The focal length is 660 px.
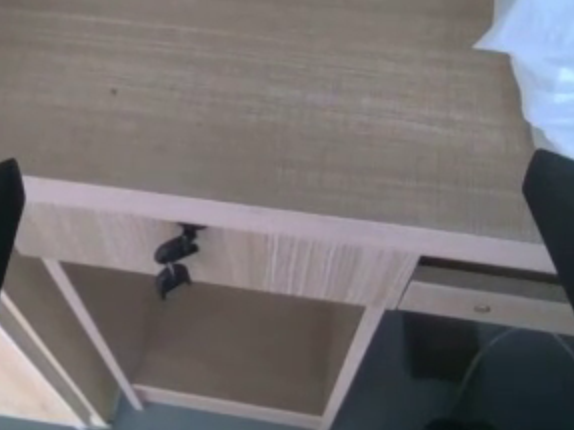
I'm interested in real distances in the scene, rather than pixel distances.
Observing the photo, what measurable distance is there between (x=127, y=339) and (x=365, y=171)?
53.3cm

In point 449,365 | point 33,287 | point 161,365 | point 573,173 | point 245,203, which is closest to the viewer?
point 573,173

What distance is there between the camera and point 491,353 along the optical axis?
1.063 meters

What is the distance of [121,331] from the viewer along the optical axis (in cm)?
77.3

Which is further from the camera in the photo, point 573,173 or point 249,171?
point 249,171

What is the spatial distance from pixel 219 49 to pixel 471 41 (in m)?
0.160

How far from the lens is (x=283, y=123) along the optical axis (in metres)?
0.385

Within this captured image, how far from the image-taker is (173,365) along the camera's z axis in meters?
0.892

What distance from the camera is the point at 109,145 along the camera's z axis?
1.210 ft

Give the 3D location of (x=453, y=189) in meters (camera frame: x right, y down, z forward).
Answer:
(0.090, -0.014, 0.373)

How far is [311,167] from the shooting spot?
37.2 cm

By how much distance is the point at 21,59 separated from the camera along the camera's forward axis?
1.290ft

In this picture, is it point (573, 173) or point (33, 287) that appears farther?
point (33, 287)

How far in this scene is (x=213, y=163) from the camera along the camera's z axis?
367mm

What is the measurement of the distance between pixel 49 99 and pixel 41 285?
0.910ft

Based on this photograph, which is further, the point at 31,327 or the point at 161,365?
the point at 161,365

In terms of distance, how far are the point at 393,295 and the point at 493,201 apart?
0.402 ft

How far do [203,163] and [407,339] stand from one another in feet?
2.521

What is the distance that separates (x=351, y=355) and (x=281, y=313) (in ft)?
1.026

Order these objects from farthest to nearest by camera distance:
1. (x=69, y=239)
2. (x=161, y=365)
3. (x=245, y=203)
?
(x=161, y=365) > (x=69, y=239) > (x=245, y=203)

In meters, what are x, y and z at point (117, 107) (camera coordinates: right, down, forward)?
(-0.101, -0.064, 0.381)

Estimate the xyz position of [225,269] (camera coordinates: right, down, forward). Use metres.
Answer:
(-0.044, 0.038, 0.459)

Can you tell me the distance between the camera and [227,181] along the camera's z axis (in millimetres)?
363
